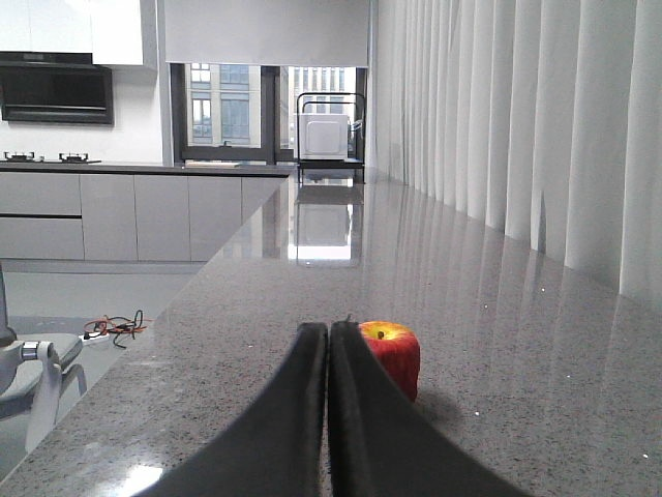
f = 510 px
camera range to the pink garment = not in the image
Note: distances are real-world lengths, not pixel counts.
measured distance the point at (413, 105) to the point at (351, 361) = 248 cm
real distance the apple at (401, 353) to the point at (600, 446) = 16 cm
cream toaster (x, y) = cream toaster not visible
